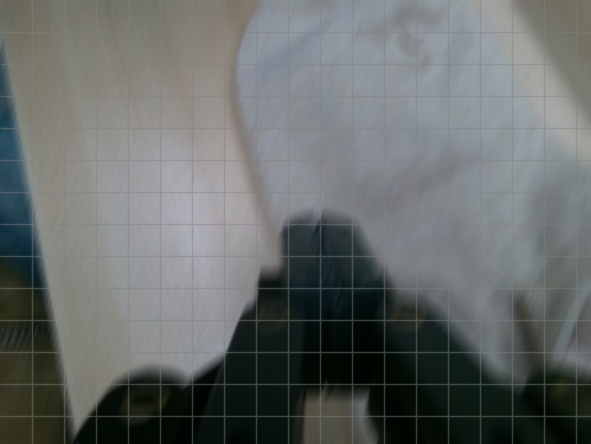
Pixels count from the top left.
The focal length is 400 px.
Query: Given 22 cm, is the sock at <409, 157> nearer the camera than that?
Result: Yep
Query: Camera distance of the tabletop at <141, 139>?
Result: Its depth is about 12.8 cm.
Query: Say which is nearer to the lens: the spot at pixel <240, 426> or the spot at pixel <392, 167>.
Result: Going with the spot at pixel <240, 426>.
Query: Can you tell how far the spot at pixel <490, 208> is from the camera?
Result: I'd say 11.4 cm.
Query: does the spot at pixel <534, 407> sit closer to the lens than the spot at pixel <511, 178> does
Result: Yep
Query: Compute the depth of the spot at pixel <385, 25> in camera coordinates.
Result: I'd estimate 13.1 cm.
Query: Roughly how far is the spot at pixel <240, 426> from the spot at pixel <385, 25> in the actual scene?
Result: Close to 12.7 cm.
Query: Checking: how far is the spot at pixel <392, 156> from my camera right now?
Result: About 12.0 cm from the camera.
